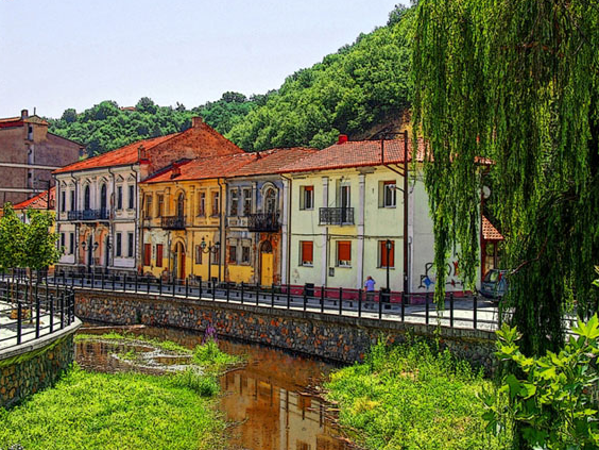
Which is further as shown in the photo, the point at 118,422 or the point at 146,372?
the point at 146,372

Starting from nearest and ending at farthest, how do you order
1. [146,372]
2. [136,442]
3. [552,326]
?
[552,326] → [136,442] → [146,372]

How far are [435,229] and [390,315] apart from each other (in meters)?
12.5

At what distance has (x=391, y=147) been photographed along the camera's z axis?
108 ft

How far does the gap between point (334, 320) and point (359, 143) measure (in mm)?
12899

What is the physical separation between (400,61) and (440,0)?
2660 inches

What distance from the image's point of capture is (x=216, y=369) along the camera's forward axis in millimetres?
23304

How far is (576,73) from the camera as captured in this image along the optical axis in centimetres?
1016

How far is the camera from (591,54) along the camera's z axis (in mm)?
10105

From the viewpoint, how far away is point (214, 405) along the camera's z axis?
1857 cm

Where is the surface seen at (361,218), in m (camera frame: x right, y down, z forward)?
(2.65, -0.27, 32.05)

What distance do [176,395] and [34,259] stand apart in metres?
11.6

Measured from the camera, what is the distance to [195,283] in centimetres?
4124

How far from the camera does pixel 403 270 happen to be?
3021cm

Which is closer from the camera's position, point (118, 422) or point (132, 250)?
point (118, 422)

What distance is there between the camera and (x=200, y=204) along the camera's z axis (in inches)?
1663

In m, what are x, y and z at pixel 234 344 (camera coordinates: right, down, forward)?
(-2.50, 4.55, 28.74)

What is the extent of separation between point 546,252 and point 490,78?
107 inches

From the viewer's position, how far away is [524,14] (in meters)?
10.8

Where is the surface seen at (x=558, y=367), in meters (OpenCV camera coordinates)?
(2.09, 1.15, 6.09)

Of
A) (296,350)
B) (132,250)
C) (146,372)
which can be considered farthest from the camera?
(132,250)

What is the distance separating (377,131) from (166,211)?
33273 millimetres

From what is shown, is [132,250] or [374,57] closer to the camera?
[132,250]
